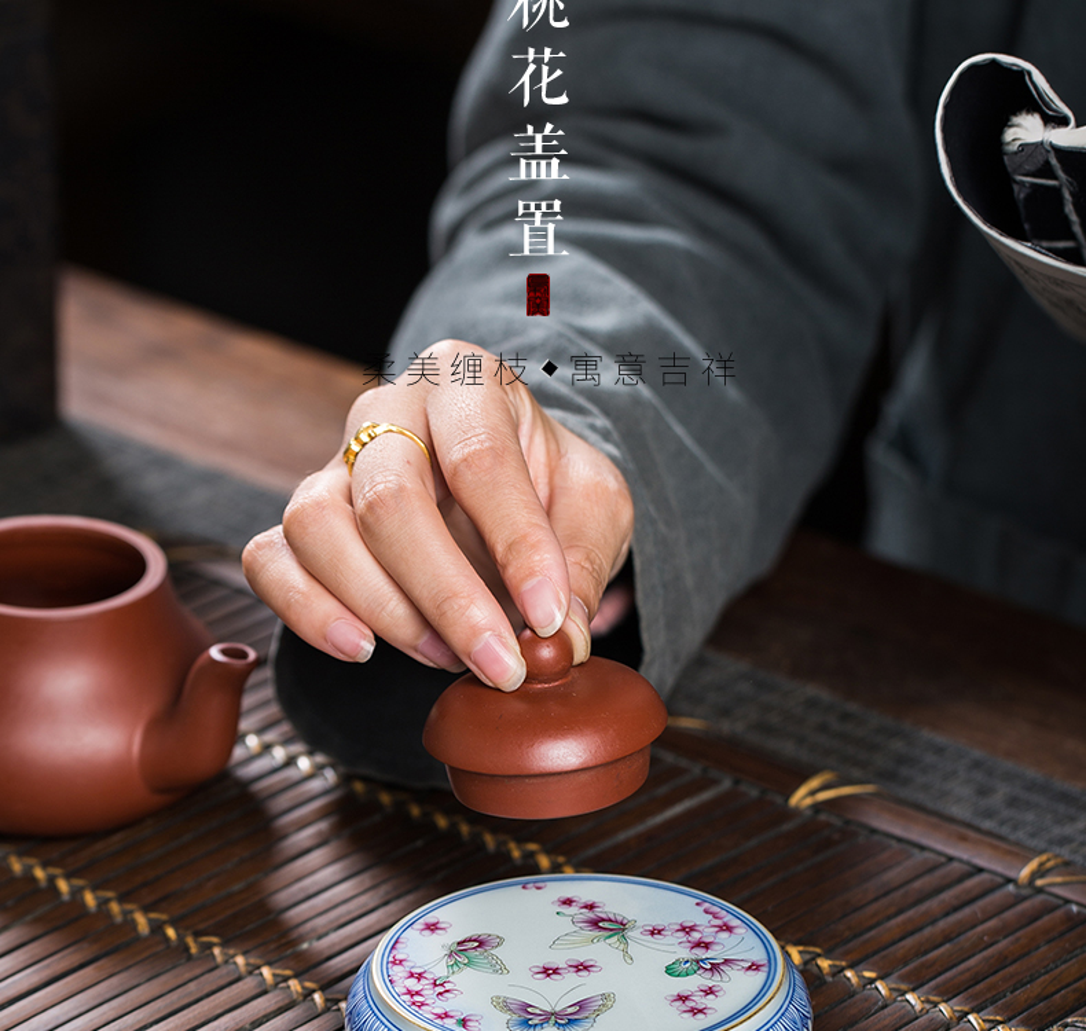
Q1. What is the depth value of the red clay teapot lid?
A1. That's 18 inches.

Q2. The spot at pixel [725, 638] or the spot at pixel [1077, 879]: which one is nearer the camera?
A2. The spot at pixel [1077, 879] is in front.

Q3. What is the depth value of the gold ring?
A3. Close to 21 inches.

